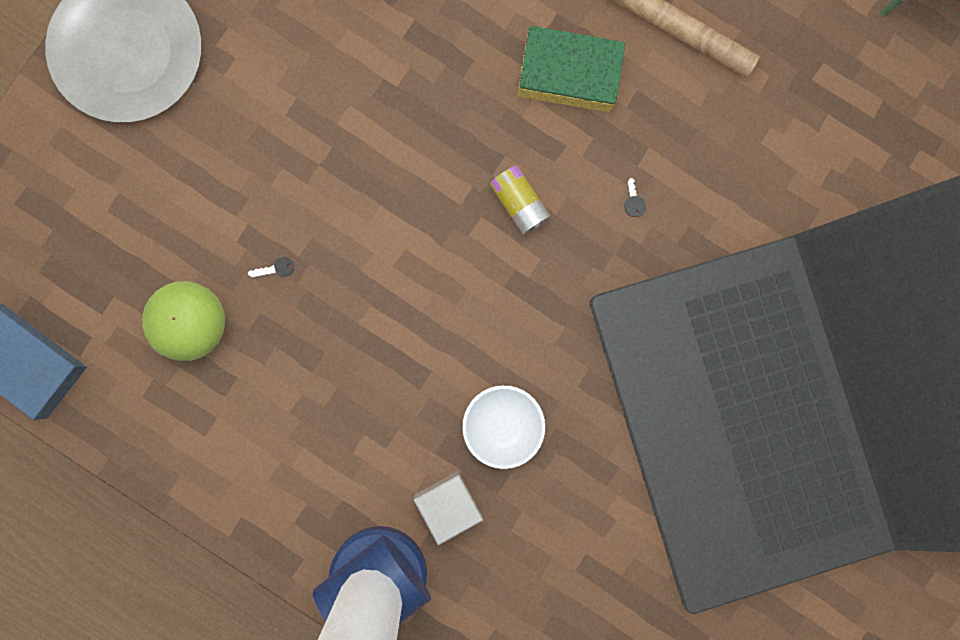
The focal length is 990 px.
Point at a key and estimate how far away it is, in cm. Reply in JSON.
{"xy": [634, 202], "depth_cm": 100.7}
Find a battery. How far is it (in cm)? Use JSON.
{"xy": [519, 200], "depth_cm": 97.3}
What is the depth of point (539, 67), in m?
0.981
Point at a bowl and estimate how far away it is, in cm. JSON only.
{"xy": [503, 427], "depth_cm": 98.7}
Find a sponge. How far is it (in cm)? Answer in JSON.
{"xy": [571, 69], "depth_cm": 98.2}
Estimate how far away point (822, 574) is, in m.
0.992
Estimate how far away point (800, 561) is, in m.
0.980
